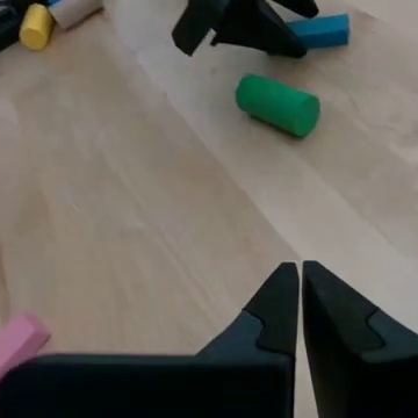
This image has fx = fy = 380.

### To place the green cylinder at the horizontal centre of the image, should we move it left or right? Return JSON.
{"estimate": "left"}

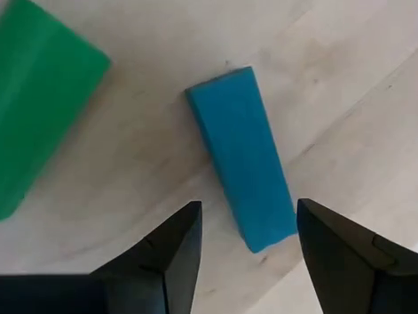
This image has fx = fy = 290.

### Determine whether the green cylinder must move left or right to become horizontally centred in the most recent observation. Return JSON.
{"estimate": "right"}

